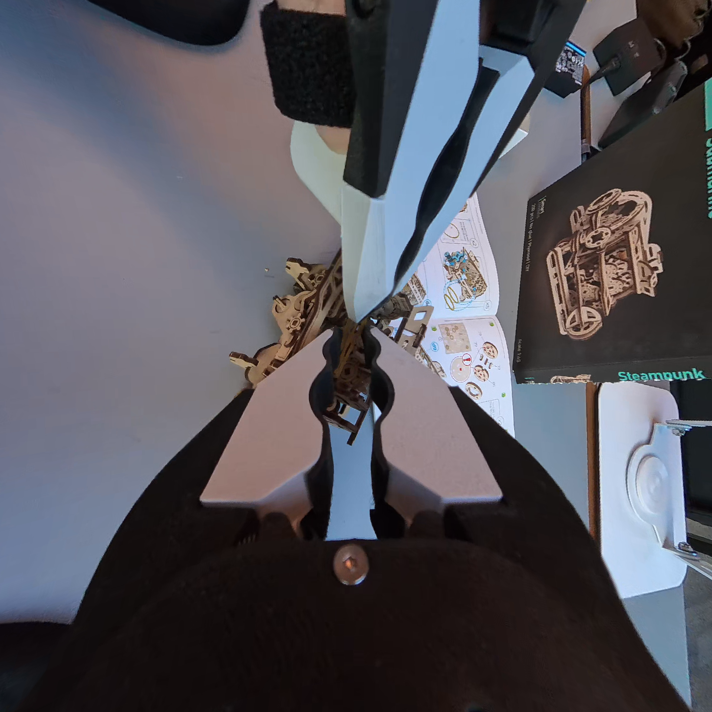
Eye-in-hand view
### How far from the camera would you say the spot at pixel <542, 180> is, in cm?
About 33.3 centimetres.

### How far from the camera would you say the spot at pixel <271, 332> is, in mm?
About 200 millimetres.

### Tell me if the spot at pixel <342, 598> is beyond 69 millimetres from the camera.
No.

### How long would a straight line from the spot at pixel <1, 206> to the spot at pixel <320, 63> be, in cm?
About 18.9 centimetres.

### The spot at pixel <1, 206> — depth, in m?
About 0.153 metres.

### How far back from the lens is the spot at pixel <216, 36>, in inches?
About 7.9 inches.

